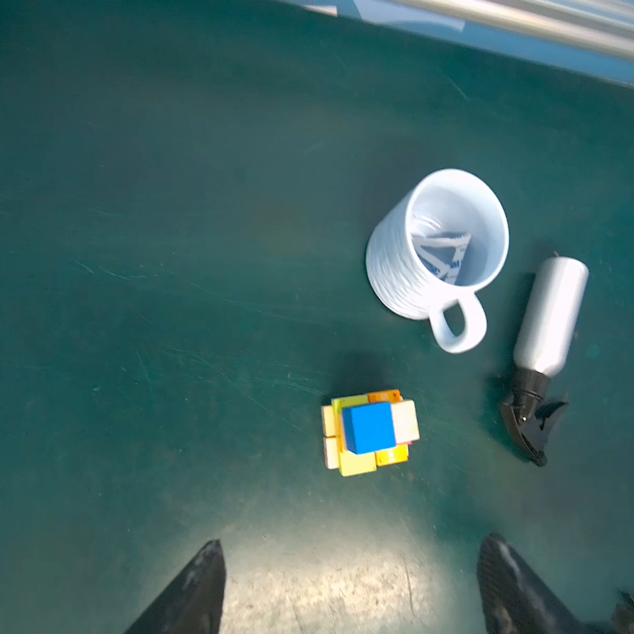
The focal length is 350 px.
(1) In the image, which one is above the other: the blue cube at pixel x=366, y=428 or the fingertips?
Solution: The blue cube at pixel x=366, y=428
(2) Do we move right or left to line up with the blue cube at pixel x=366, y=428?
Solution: Right
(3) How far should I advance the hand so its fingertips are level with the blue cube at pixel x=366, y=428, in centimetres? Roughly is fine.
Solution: 13 centimetres
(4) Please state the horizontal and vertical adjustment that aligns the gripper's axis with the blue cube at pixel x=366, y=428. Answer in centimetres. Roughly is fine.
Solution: Right 1 centimetre; down 7 centimetres
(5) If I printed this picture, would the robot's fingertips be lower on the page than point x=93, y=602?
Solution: No
